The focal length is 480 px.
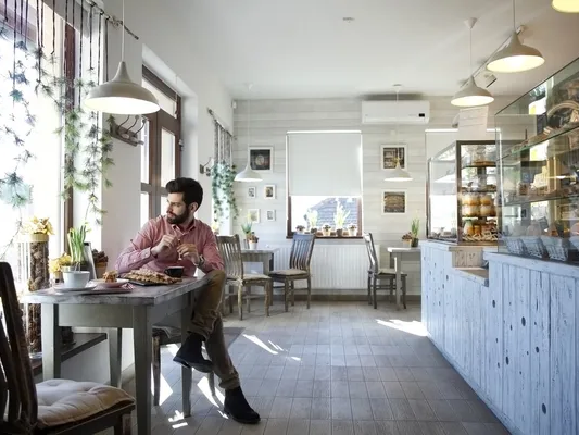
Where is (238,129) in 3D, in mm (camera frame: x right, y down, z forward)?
(-810, -1388, 7645)

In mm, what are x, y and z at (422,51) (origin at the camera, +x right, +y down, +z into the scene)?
(1539, -1924, 5592)

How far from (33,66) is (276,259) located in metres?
5.25

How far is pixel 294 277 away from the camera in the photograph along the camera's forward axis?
20.9 feet

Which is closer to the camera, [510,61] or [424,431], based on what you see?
[424,431]

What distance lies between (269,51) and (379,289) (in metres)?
3.74

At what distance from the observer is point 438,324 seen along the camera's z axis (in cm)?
421

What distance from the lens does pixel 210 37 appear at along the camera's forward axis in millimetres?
5114

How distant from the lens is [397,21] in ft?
15.6

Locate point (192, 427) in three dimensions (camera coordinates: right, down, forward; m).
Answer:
(-0.53, 1.14, 2.62)

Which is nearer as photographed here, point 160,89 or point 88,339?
point 88,339

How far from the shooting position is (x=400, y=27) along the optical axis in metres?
4.90

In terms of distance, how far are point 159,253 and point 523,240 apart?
1.95 metres

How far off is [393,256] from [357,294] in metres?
1.09

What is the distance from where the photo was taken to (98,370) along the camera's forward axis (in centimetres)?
312

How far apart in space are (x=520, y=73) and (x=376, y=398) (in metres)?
5.06

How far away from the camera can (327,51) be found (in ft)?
18.2

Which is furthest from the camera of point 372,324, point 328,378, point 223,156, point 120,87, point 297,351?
point 223,156

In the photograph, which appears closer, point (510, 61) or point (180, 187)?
point (180, 187)

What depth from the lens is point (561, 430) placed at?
1.95 m

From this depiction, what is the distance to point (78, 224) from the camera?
3.08 meters

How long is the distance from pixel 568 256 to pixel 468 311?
1.32m

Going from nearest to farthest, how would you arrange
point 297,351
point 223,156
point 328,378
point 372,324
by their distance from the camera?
1. point 328,378
2. point 297,351
3. point 372,324
4. point 223,156
